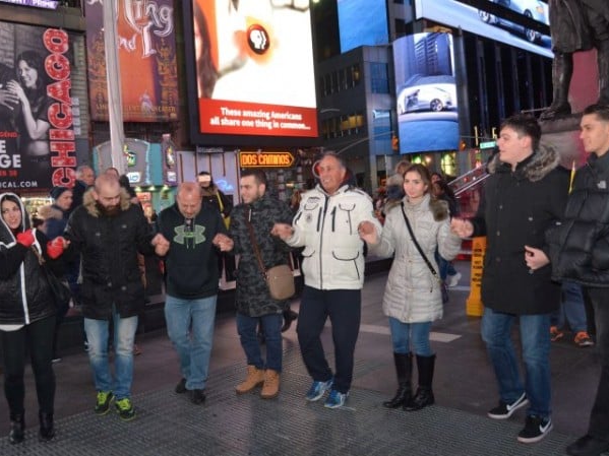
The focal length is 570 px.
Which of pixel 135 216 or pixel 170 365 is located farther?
pixel 170 365

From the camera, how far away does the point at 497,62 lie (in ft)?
227

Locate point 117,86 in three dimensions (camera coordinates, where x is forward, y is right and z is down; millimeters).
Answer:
(8803, -2926, -2210)

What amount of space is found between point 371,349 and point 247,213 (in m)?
2.34

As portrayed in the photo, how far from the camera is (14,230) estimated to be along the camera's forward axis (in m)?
4.32

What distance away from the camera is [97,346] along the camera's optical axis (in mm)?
4753

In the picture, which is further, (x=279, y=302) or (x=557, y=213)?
(x=279, y=302)

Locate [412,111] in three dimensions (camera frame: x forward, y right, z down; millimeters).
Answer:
(53039, 9919, -10788)

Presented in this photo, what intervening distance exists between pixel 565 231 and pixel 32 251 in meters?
3.80

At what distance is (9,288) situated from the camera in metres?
4.22

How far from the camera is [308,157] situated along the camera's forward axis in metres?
25.3

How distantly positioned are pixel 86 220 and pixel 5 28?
52.6 feet

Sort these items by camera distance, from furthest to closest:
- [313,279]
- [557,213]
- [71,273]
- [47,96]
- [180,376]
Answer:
1. [47,96]
2. [71,273]
3. [180,376]
4. [313,279]
5. [557,213]

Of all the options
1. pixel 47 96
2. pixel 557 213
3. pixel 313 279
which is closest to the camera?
pixel 557 213

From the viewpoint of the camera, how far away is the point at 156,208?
21.8 m

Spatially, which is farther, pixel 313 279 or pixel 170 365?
pixel 170 365

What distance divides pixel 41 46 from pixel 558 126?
16.6 metres

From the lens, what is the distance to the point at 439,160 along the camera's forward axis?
180ft

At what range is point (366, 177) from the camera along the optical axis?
55318 millimetres

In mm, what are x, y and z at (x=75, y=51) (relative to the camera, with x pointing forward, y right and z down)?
(18969, -7733, -5979)

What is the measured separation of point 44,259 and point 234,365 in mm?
2521

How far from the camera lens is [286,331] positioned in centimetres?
761

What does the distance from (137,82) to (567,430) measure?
19.1 metres
